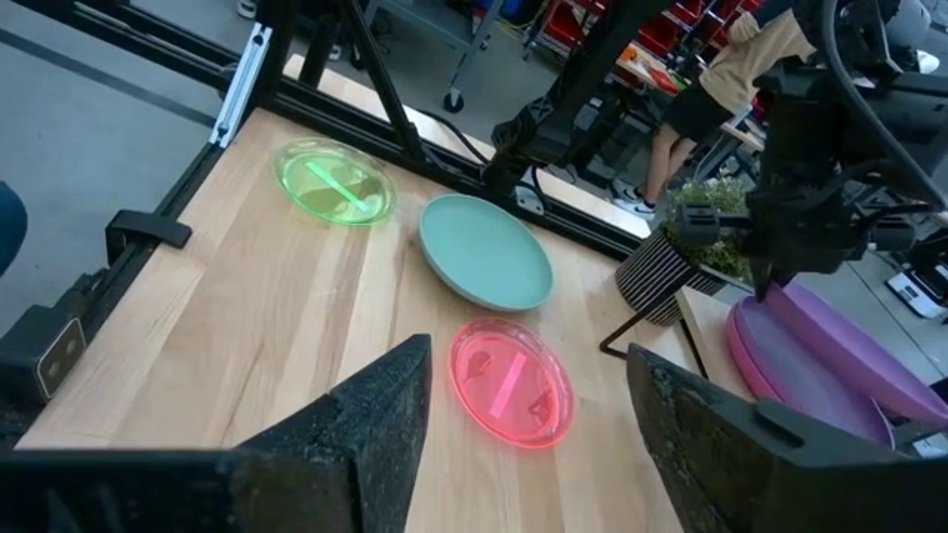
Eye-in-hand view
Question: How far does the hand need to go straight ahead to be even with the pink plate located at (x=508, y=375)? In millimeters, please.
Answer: 362 mm

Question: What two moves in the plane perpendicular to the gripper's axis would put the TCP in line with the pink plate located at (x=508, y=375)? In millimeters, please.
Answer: right 22 mm, down 242 mm

